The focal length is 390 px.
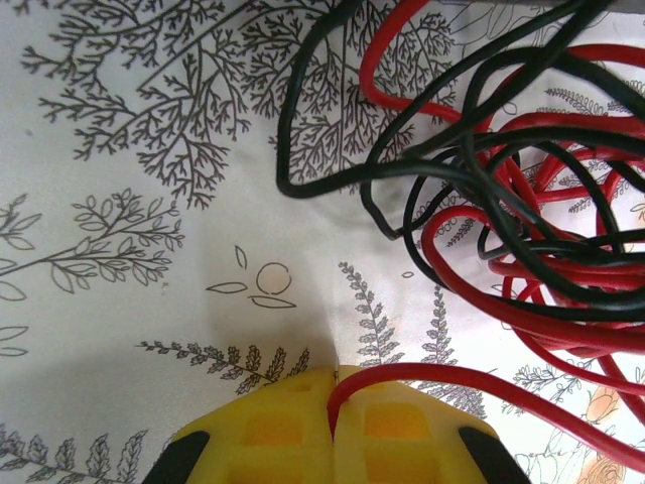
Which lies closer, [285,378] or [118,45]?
[118,45]

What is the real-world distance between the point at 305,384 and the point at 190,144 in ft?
0.173

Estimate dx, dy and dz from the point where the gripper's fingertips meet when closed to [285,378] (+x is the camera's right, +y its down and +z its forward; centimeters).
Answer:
(-1.1, -0.4, -0.5)

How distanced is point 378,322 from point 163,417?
5.1 centimetres

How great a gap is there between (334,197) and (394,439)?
0.047m

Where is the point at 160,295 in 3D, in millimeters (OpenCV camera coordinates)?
(-31, 10, 74)

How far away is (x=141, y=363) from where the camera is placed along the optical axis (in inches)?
2.97

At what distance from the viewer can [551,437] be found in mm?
134

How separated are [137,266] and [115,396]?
2.6 centimetres

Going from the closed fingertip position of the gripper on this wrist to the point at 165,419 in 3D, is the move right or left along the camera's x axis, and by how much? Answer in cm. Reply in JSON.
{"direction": "left", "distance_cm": 3.5}

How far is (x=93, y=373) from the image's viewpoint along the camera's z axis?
72 mm

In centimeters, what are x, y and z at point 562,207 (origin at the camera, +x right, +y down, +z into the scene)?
(6.9, -1.0, 11.3)

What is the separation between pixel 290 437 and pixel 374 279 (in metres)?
0.040

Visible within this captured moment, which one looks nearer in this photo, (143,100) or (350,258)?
(143,100)

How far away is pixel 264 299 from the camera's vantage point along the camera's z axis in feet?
0.272

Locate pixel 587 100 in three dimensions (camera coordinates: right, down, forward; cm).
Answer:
(7.3, -4.0, 10.8)

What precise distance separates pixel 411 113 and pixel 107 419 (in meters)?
0.085

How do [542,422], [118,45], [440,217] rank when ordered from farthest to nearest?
[542,422] > [440,217] > [118,45]

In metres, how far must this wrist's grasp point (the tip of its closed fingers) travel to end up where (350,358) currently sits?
0.008

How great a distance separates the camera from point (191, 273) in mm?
76

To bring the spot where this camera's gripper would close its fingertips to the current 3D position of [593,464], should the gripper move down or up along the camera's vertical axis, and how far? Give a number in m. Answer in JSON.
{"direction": "down", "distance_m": 0.050}

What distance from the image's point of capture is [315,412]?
0.228 feet

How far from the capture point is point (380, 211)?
0.089 m

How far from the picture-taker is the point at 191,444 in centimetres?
6.1

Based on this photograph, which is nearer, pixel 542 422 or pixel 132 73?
pixel 132 73

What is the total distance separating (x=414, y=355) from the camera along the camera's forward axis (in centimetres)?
10.2

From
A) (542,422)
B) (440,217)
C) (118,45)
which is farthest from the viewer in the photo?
(542,422)
